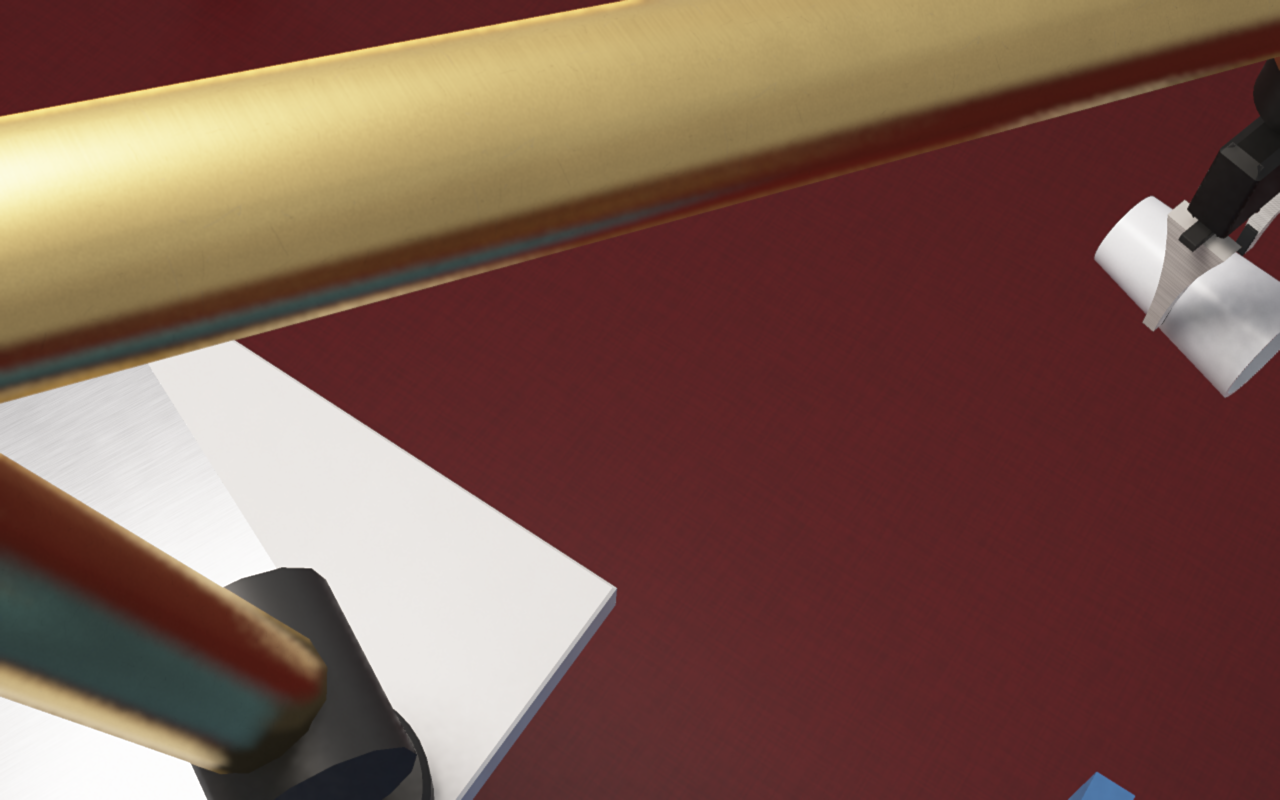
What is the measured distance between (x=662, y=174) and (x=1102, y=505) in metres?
1.525

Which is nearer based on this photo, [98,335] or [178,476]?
[98,335]

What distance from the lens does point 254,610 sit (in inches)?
25.06

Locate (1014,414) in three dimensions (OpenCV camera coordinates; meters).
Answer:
(0.440, 0.017, 1.930)

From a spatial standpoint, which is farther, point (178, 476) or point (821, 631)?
point (821, 631)

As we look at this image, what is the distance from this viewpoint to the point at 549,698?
1740mm

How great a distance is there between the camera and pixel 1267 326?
2.865 ft

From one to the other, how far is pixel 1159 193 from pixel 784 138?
68.56 inches

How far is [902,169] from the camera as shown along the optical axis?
82.45 inches

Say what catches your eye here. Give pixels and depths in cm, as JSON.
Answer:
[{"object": "cup", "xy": [1208, 308], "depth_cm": 88.8}]

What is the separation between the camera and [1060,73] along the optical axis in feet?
1.761

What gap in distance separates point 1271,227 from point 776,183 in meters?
1.761

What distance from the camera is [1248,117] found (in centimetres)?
216.0

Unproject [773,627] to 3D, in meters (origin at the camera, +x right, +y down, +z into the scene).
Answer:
(0.145, 0.248, 1.789)

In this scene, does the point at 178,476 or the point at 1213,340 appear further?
the point at 178,476

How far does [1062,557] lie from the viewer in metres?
1.844

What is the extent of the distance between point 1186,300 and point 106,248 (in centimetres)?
66.9

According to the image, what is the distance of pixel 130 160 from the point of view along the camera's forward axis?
0.379m
